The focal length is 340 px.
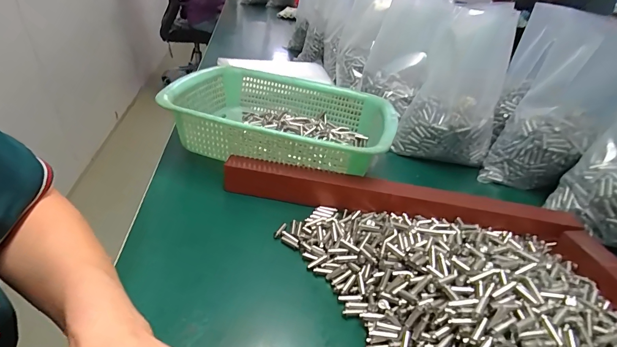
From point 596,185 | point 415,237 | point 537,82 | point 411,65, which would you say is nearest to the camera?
point 415,237

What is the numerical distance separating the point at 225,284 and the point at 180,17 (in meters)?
2.48

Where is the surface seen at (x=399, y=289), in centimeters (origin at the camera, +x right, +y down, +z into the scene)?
(7.6, 9.6, 27.9)

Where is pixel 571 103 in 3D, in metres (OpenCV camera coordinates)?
(0.326, -0.087, 0.418)

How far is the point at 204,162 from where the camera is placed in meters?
0.44

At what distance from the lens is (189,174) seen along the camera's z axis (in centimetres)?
43.2

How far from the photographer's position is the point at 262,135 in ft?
1.27

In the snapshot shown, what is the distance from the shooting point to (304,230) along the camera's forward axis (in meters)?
0.36

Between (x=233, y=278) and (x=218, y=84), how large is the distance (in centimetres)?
29.9

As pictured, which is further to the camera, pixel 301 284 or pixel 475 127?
pixel 475 127

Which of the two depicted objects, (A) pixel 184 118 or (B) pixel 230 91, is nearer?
(A) pixel 184 118

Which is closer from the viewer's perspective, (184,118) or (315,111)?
(184,118)

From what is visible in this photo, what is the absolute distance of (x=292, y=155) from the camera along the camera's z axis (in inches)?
15.92

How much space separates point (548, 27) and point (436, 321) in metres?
0.48

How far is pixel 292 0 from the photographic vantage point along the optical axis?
1662 mm

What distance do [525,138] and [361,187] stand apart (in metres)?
0.25

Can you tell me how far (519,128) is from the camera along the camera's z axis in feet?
1.54

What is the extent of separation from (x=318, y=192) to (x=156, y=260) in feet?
0.73

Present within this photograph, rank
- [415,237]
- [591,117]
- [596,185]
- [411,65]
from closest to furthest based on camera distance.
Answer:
[415,237]
[596,185]
[591,117]
[411,65]

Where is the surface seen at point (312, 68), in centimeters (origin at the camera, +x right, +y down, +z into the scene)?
(1.1, -26.1, 84.0)

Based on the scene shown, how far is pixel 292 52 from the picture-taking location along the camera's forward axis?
1.02 metres

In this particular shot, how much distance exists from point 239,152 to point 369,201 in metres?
0.17

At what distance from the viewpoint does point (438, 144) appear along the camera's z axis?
0.49 metres
